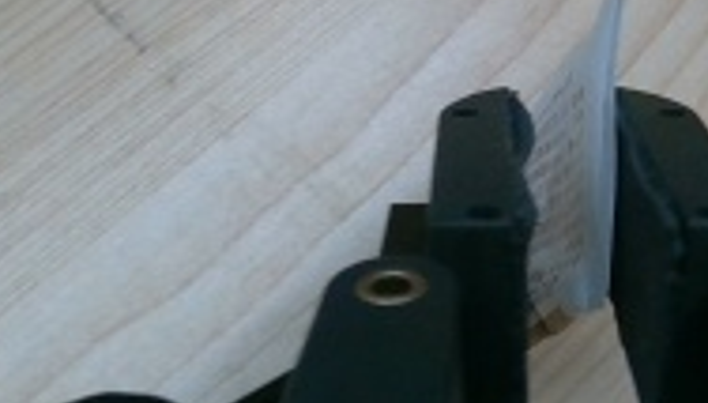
**What is the distance between the thin white tea packet at [581, 133] and the spot at pixel [645, 54], measured point to point?
1) 3 cm 2) 11 cm 3) 7 cm 4) 5 cm**
3)

**The thin white tea packet at [581, 133] — depth?
1) 45 cm 2) 5 cm 3) 21 cm 4) 10 cm**
4)

**What is the depth value of the spot at pixel [99, 239]?
1) 8 cm 2) 16 cm 3) 72 cm 4) 34 cm**
2)

**Could you tell me how far apart the spot at pixel [491, 295] and the spot at pixel [99, 239] really are?
1) 10 cm 2) 16 cm**
1)

**what depth is the spot at pixel [491, 295] at
1) 4 cm 2) 17 cm 3) 8 cm**
3)

**The spot at pixel [702, 193] is how far from the camera?
1) 6 cm 2) 8 cm**
2)

**Where along the depth axis is the spot at pixel [645, 54], counting from the camera?
1) 70 cm 2) 34 cm 3) 16 cm**
3)

**the depth at the spot at pixel [273, 333]?
1) 9 cm 2) 15 cm 3) 5 cm 4) 26 cm**
2)

